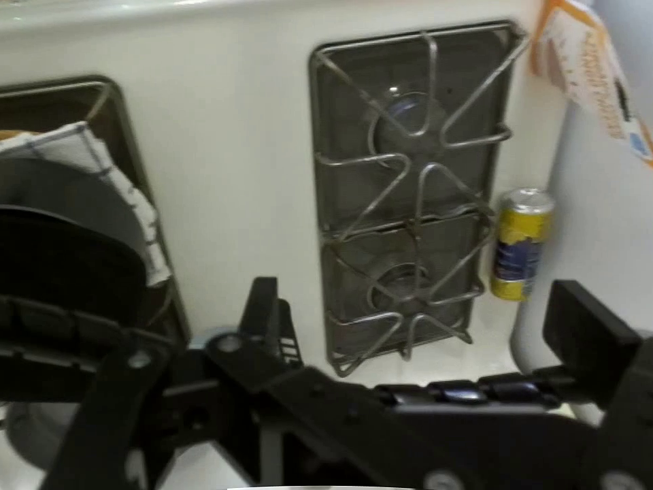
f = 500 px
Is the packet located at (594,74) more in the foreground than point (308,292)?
yes
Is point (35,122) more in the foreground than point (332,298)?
yes
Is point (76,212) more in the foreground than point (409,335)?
yes
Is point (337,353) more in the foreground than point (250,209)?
no
